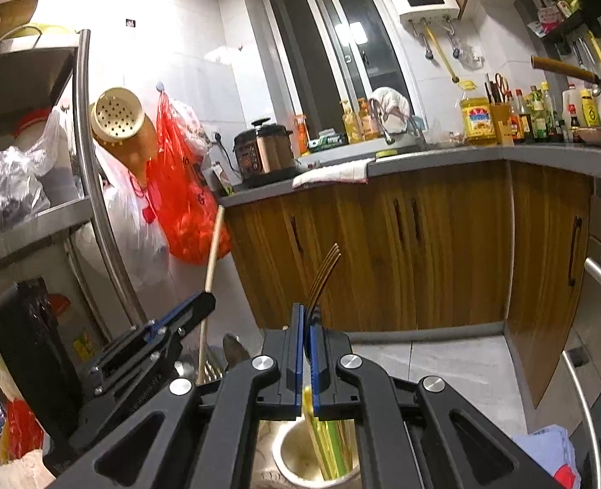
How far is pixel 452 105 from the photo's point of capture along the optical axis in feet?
3.40

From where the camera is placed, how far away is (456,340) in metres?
0.95

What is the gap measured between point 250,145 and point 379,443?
1.18m

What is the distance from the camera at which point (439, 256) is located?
856 mm

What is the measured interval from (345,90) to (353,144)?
39.6 cm

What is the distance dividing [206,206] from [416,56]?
131.8 centimetres

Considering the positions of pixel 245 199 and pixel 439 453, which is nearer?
pixel 439 453

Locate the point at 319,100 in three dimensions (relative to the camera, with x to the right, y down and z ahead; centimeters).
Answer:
(11.5, -91.3, 148.6)

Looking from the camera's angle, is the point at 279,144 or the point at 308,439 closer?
the point at 308,439

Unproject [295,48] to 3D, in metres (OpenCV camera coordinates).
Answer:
(-0.039, -1.316, 1.400)

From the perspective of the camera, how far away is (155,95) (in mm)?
846

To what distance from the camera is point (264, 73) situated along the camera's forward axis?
1275mm

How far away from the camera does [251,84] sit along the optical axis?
1.31 m

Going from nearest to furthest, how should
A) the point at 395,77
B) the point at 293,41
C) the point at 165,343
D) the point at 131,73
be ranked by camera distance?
the point at 165,343, the point at 131,73, the point at 395,77, the point at 293,41

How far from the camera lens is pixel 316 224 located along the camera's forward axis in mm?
1004

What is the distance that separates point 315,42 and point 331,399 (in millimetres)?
1873

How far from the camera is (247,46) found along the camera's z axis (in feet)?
4.03
